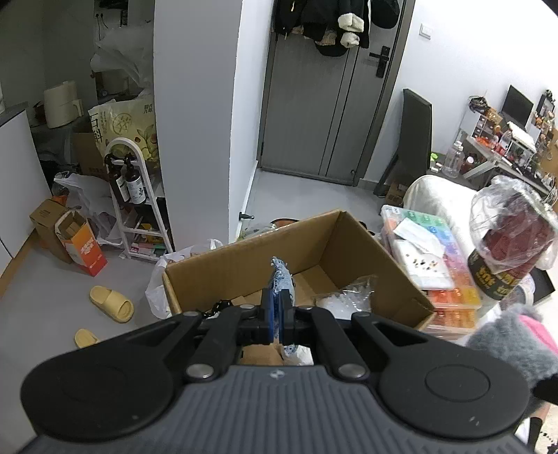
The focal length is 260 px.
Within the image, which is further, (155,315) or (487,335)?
(155,315)

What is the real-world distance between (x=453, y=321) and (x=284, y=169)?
1690 millimetres

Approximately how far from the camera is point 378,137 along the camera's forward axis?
1.592 m

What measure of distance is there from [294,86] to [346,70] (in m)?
0.340

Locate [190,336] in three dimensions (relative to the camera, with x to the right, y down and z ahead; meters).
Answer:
(-0.029, 0.035, 0.081)

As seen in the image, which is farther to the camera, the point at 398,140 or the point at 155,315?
the point at 398,140

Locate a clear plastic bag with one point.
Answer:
[345,297]

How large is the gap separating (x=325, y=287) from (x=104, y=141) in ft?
2.865

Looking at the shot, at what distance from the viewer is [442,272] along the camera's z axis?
286 millimetres

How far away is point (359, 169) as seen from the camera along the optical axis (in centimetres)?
178.0

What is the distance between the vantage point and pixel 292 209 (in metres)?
1.589

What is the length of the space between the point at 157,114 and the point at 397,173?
152.8 cm

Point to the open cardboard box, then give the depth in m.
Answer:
(362, 244), 0.273 m

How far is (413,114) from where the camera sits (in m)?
1.242

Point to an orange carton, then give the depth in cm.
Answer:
(83, 251), 91.5 cm

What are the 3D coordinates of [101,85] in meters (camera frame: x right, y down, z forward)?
(-1.301, -1.104, 1.366)

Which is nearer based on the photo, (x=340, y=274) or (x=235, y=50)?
(x=340, y=274)

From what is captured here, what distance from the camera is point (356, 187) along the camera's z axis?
186.7 centimetres

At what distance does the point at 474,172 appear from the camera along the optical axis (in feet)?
4.254

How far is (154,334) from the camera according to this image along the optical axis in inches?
3.06

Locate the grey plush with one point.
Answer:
(513, 335)
